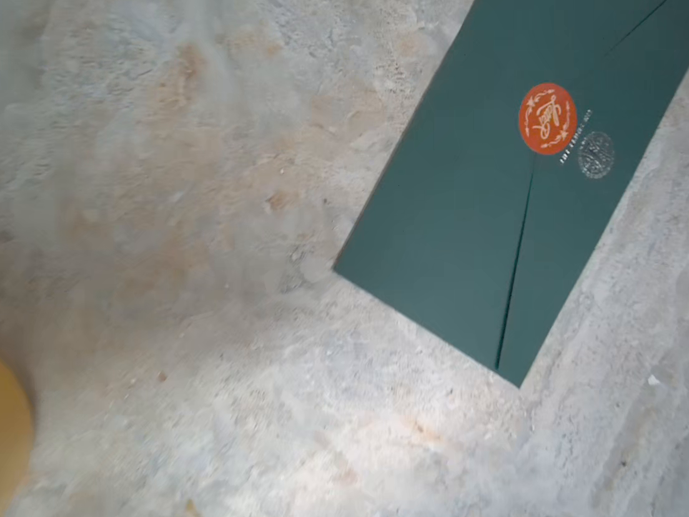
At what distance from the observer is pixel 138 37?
6.95 inches

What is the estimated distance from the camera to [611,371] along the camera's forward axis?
0.215 metres

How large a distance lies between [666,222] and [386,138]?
0.502 ft

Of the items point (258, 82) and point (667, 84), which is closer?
point (258, 82)

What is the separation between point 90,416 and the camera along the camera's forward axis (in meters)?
0.171

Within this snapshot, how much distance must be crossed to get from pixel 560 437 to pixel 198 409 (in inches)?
7.09

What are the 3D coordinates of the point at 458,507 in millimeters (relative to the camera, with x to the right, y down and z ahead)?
(57, 117, 200)

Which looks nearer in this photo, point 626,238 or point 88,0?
point 88,0

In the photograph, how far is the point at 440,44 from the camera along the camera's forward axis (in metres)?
0.199

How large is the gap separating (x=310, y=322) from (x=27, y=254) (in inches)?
4.61

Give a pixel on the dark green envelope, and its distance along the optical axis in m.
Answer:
(533, 203), 0.207 m

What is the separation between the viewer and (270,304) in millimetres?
185

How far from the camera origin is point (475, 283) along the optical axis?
0.662ft

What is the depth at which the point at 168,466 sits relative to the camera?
17.7 cm

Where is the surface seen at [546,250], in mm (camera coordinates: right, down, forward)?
(99, -3, 208)

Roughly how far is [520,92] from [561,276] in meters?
0.084

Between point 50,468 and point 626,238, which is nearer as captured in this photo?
point 50,468

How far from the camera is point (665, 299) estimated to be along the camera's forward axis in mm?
221
